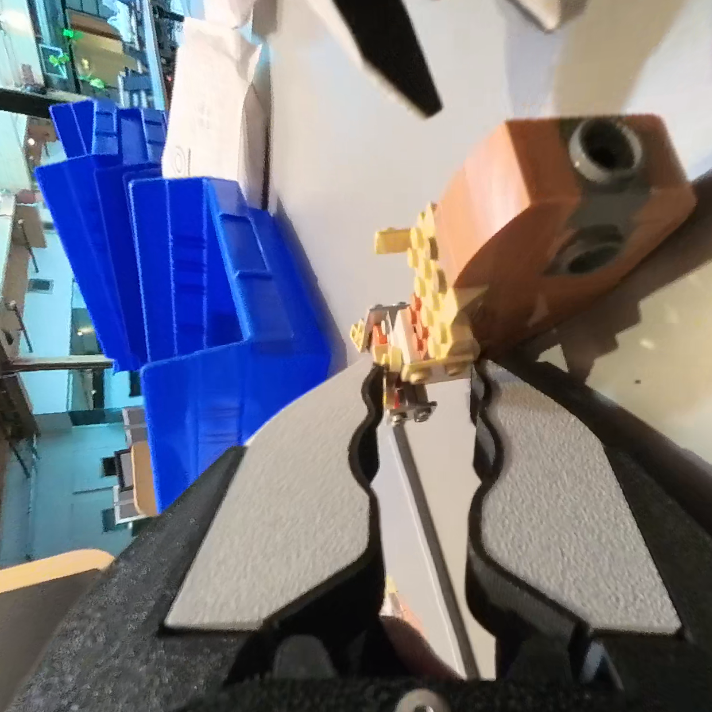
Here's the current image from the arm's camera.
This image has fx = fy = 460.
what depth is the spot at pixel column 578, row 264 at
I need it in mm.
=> 87
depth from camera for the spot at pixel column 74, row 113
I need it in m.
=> 0.699
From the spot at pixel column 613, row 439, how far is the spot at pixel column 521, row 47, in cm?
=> 11.2
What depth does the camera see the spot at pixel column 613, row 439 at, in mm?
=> 103
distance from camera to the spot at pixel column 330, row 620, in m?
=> 0.066
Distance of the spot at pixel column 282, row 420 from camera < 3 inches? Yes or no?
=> No
